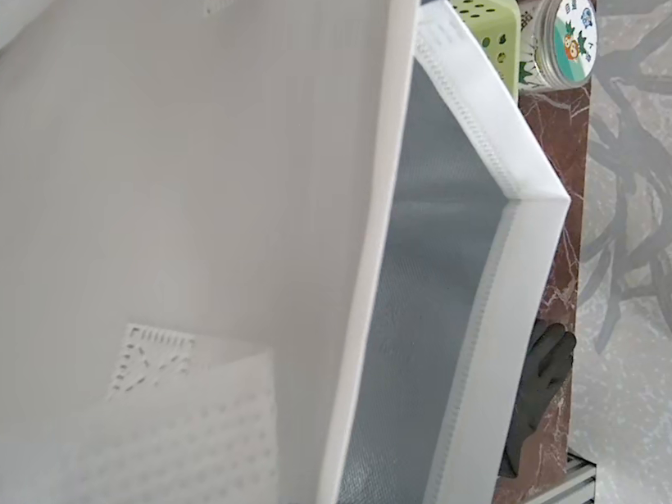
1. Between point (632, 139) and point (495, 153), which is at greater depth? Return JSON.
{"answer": "point (632, 139)"}
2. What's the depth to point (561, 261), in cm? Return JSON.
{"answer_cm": 70.2}
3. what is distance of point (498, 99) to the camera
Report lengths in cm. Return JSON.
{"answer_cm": 21.3}
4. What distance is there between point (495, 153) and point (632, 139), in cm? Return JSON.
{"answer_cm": 61.3}
